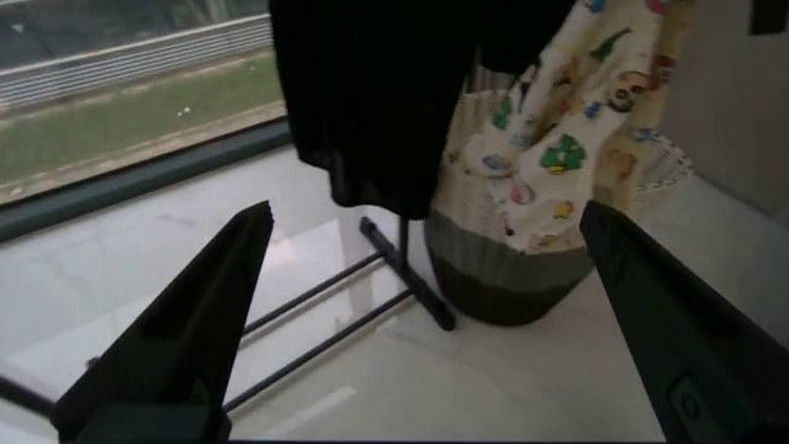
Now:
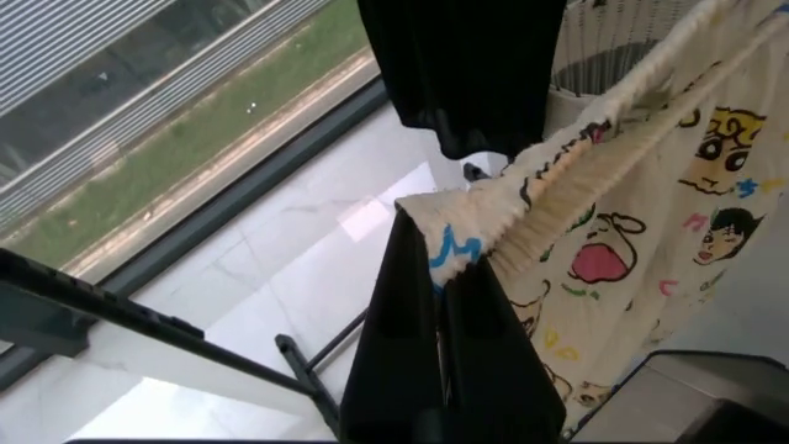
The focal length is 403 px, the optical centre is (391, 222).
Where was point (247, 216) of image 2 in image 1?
[115, 217]
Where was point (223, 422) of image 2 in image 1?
out of view
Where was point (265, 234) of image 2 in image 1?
[130, 242]
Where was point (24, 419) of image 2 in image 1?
out of view
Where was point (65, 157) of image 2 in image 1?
out of view
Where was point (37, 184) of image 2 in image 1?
out of view
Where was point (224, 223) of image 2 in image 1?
[84, 219]
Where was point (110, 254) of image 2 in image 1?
out of view
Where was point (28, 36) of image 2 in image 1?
out of view
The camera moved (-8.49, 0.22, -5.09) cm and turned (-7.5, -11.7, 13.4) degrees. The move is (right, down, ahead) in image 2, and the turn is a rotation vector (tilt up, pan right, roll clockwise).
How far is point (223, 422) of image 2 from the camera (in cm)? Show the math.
Match in image 1: out of view, so can't triangulate
Depth by eye ≈ 111.6 cm
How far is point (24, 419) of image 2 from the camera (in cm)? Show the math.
Match in image 1: out of view, so can't triangulate
Depth by eye ≈ 132.4 cm
